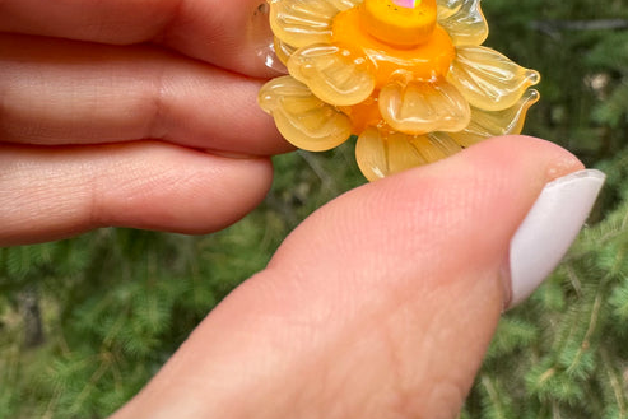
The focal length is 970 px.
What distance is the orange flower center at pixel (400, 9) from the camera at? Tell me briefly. Looks like 0.099 m.
